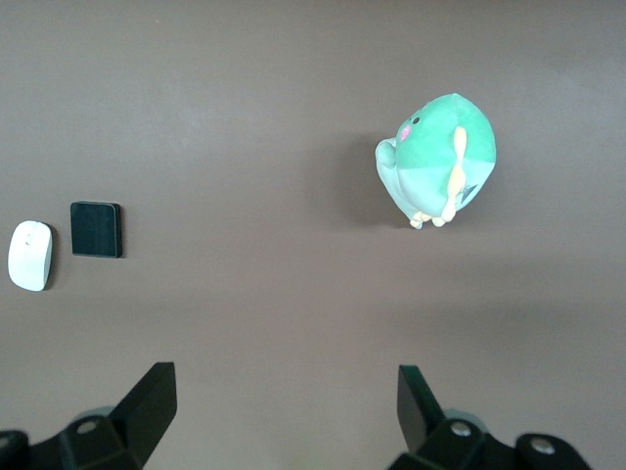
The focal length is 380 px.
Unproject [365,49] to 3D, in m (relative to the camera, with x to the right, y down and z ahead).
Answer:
(0.070, -0.262, 0.528)

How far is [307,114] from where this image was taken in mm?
547

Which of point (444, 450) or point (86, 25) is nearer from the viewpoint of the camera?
point (444, 450)

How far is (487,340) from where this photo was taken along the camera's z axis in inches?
23.07

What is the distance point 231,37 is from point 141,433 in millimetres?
544

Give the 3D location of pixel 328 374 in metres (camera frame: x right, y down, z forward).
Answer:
(0.020, 0.223, 0.611)

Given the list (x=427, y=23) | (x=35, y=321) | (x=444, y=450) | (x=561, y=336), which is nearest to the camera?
(x=444, y=450)

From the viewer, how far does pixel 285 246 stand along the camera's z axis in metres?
0.581

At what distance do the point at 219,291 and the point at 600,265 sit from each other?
22.78 inches

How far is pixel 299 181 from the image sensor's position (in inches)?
22.19

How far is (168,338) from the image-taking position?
2.025 feet

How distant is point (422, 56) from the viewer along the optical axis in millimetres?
526

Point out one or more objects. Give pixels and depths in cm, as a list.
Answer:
- small black phone [96,229]: 58.2 cm
- white oval mouse [29,256]: 58.8 cm
- green plush dinosaur [438,158]: 37.9 cm

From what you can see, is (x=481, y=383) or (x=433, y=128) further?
(x=481, y=383)

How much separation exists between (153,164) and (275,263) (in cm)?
23.9

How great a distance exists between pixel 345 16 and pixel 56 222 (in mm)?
541

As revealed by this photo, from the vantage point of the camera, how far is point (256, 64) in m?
0.540

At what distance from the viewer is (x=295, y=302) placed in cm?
59.5
